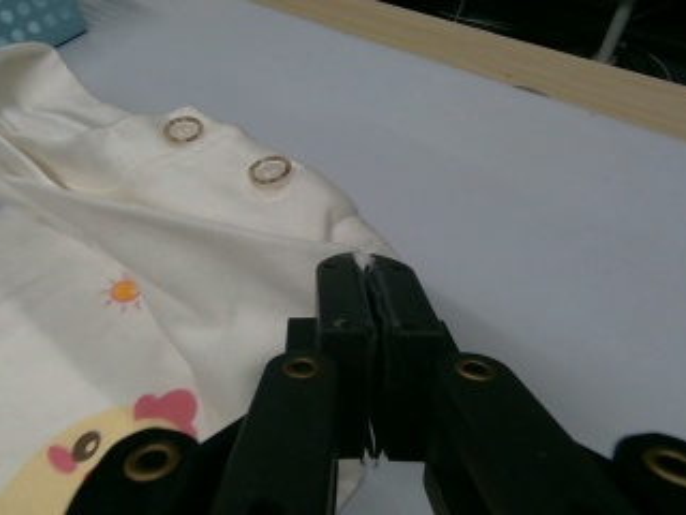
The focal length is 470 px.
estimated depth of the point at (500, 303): 22.6 centimetres.
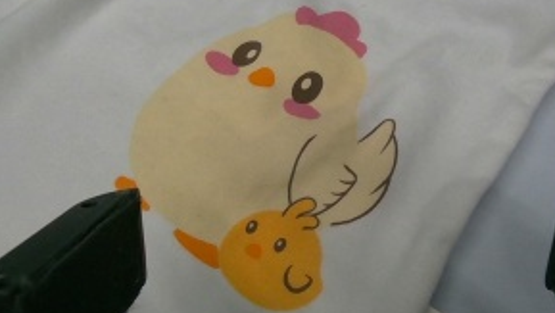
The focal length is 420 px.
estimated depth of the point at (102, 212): 7.2 centimetres.
